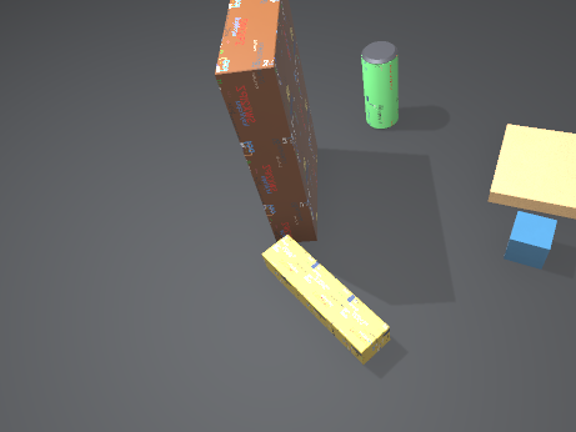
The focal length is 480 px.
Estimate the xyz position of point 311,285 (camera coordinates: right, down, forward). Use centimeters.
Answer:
(3.0, 8.7, 60.1)

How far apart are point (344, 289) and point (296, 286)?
0.196 ft

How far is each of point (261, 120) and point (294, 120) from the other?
6.1 centimetres

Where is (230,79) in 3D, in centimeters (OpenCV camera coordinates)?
(-5.5, -13.2, 47.3)

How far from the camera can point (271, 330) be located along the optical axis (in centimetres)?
61.7

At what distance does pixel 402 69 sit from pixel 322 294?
0.494m

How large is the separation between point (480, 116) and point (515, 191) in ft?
0.593

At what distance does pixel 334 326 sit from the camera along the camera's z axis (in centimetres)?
56.3

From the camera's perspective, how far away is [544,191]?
63.7 cm

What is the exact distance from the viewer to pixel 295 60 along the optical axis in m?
0.616

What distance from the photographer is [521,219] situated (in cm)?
59.3

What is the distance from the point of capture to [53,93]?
1.043m

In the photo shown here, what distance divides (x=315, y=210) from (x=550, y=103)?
1.389 feet

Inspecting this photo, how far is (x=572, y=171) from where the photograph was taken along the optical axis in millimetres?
648

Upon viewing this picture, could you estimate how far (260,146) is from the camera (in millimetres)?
544

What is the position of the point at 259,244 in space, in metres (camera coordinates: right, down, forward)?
(-0.041, 0.041, 0.704)

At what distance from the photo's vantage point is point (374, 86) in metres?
0.730
